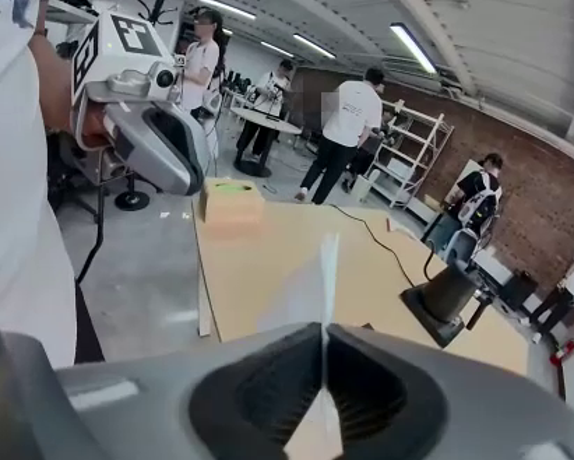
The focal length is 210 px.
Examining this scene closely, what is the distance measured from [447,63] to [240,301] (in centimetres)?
428.4

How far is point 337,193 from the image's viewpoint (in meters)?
3.420

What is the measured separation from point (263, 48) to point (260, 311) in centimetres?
674.8

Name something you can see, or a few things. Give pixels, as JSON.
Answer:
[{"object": "tissue", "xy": [321, 281]}]

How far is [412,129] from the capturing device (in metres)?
3.569

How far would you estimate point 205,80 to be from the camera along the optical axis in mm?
1363

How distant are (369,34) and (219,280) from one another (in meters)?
4.695

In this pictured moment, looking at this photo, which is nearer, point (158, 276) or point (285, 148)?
point (158, 276)

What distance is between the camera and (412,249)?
83.2 cm

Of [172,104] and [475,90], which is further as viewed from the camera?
[475,90]

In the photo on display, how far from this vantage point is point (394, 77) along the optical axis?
3.734 m

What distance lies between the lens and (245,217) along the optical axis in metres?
0.617

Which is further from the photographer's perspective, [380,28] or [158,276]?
[380,28]

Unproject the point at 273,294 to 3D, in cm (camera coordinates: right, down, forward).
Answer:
(-3.2, 14.0, 45.4)

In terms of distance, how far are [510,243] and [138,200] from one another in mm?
4941

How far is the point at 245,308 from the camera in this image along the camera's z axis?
40.6 centimetres

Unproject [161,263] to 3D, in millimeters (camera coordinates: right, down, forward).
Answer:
(-827, 220, 1318)

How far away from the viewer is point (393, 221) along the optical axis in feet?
3.309
